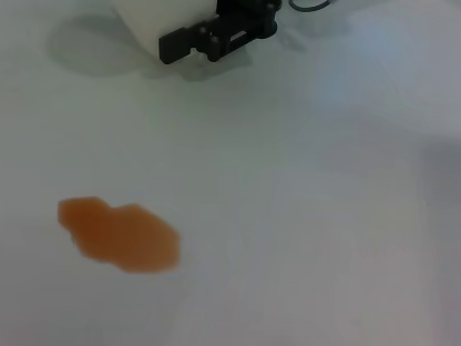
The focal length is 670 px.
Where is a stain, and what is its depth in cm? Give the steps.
Position in the image: (126, 237)
Edges: (63, 226), (179, 246)
Apparent size = √((179 − 63)² + (246 − 226)²) = 118 px
True size ≈ 5.5 cm
Distance from the camera = focal length × true size ÷ apparent size = 670 × 5.5 ÷ 118 = 31.2 cm
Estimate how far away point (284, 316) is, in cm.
29.9
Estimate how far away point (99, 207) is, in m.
0.328
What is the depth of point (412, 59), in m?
0.487
